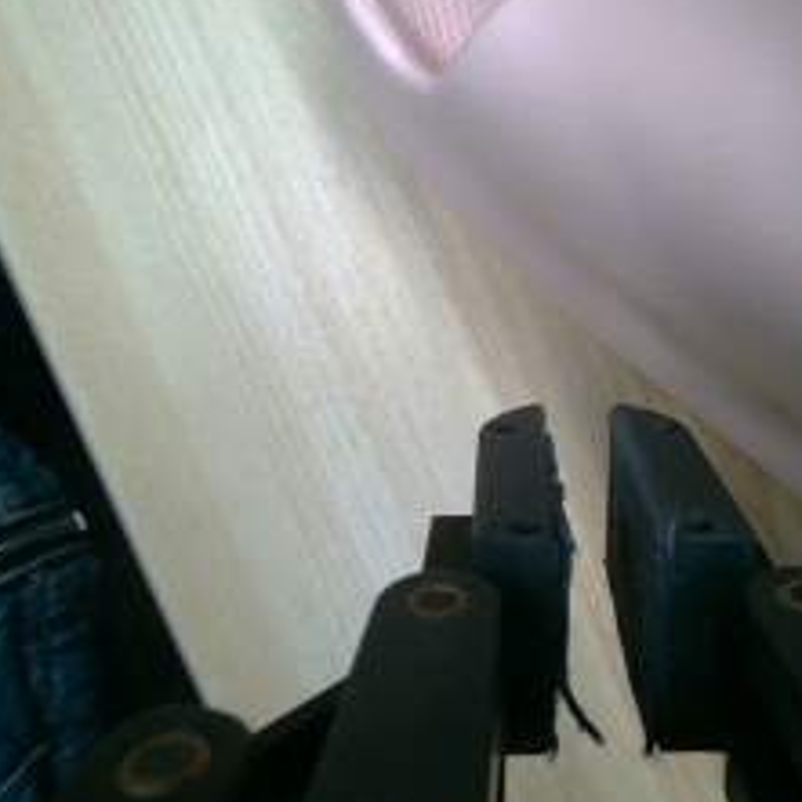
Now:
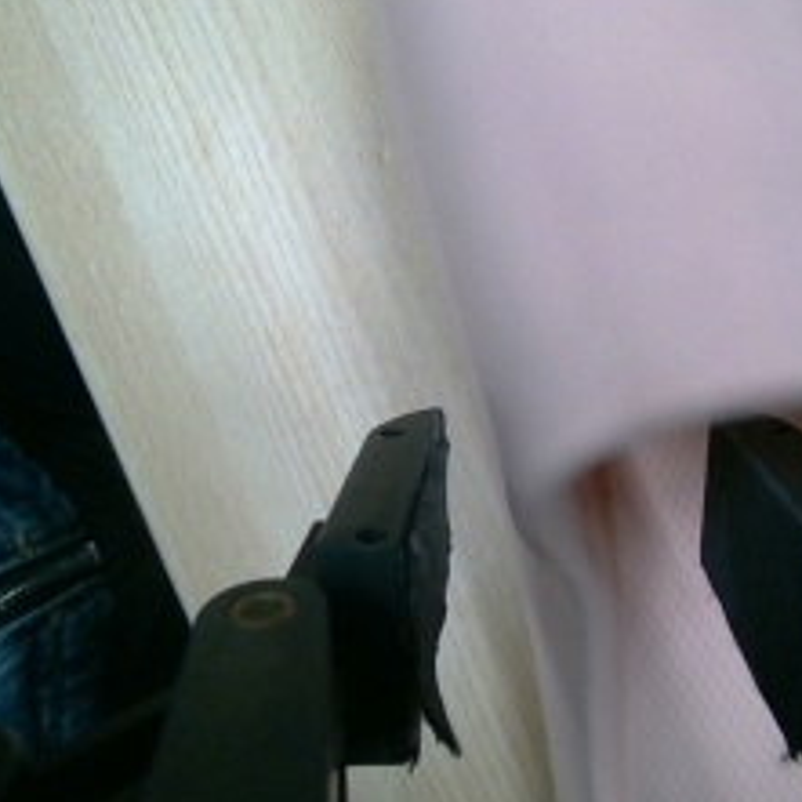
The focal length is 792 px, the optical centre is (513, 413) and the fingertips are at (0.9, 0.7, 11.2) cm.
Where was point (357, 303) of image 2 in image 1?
[324, 324]
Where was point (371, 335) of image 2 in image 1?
[339, 354]
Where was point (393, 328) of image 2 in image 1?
[360, 347]
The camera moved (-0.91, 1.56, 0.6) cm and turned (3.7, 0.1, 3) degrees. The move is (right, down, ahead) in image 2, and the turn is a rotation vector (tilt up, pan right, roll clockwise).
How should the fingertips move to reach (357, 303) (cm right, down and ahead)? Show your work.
In image 1: (324, 324)
Lens distortion: small
Corrected for the turn = (324, 324) rotated by (-3.7, -0.1, -3) degrees = (320, 385)
Parallax in y = 385 - 303 = 82 px
Pixels from centre = 385 - 413 = -28 px
Depth = (focal length · move down - pixels from centre · move ahead) / parallax = (792 · 1.56 - (-28) · 0.6) / 82 = (1235.52 - (-16.8)) / 82 = 1252.32 / 82 = 15.3 cm
Right of the camera = (x - centre x) · depth / focal length = (357 - 513) · 15.3 / 792 = -3.0 cm
Down from the camera = (y - centre y) · depth / focal length = (303 - 413) · 15.3 / 792 = -2.1 cm
Offset = (right, down, depth) - fingertips = (-3.0, -2.1, 15.3) - (0.9, 0.7, 11.2) = (-3.9, -2.8, 4.1) cm
Between the fingers? no
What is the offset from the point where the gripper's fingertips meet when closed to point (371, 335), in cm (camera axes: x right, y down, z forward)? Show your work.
In image 1: (339, 354)
Lens distortion: small
Corrected for the turn = (339, 354) rotated by (-3.7, -0.1, -3) degrees = (336, 414)
Parallax in y = 414 - 335 = 79 px
Pixels from centre = 414 - 413 = 1 px
Depth = (focal length · move down - pixels from centre · move ahead) / parallax = (792 · 1.56 - 1 · 0.6) / 79 = (1235.52 - 0.6) / 79 = 1234.92 / 79 = 15.6 cm
Right of the camera = (x - centre x) · depth / focal length = (371 - 513) · 15.6 / 792 = -2.8 cm
Down from the camera = (y - centre y) · depth / focal length = (335 - 413) · 15.6 / 792 = -1.5 cm
Offset = (right, down, depth) - fingertips = (-2.8, -1.5, 15.6) - (0.9, 0.7, 11.2) = (-3.7, -2.2, 4.4) cm
Between the fingers? no
